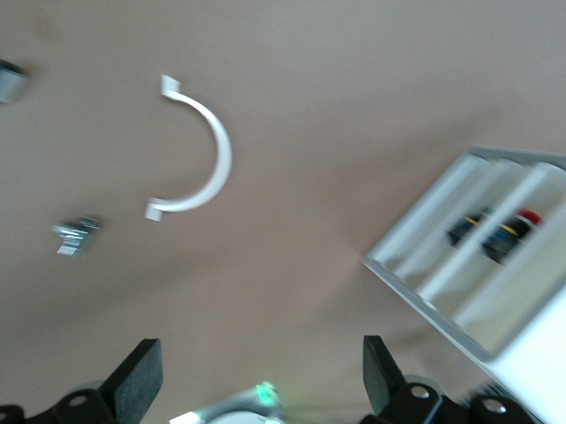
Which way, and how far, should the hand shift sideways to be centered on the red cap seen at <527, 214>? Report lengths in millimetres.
Just about 331 millimetres right.
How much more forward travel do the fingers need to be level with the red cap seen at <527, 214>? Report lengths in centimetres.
That'd be 29.3 centimetres.
